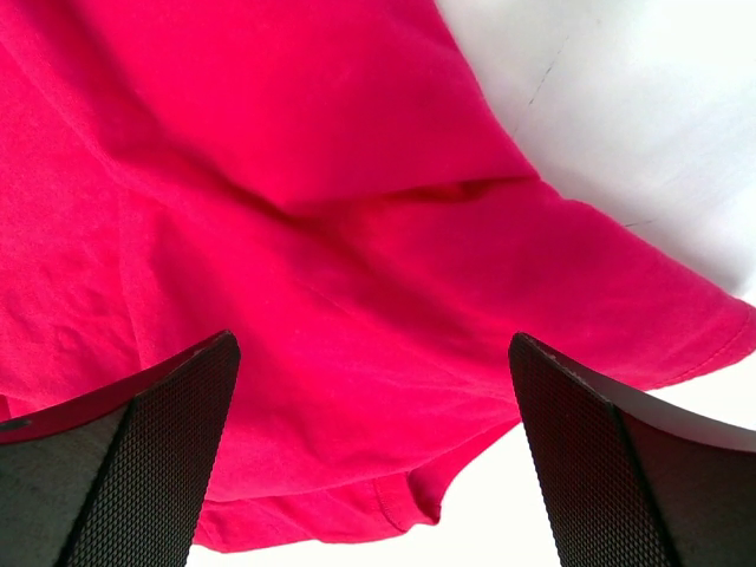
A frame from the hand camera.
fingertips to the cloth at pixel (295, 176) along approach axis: 6.3 cm.
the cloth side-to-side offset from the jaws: 3.0 cm left.
